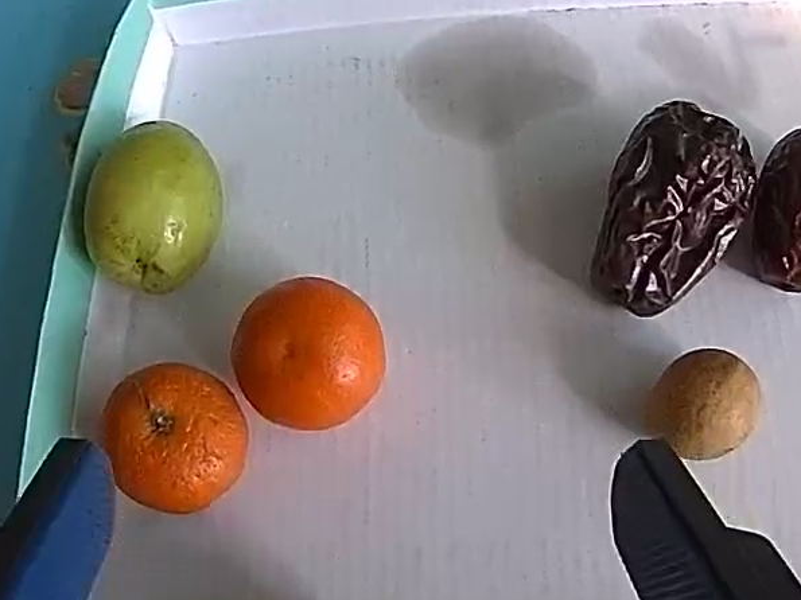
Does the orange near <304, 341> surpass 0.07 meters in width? No.
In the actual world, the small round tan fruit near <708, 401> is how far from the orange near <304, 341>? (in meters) 0.09 meters.
